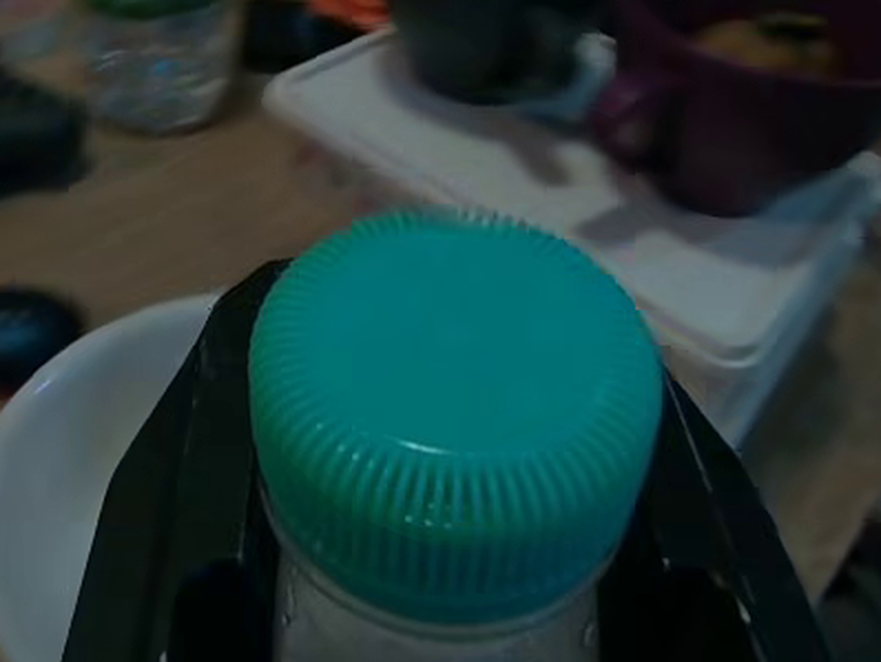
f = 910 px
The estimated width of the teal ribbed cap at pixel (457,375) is 2.8 centimeters.
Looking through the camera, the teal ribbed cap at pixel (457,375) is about 6.2 centimeters away.
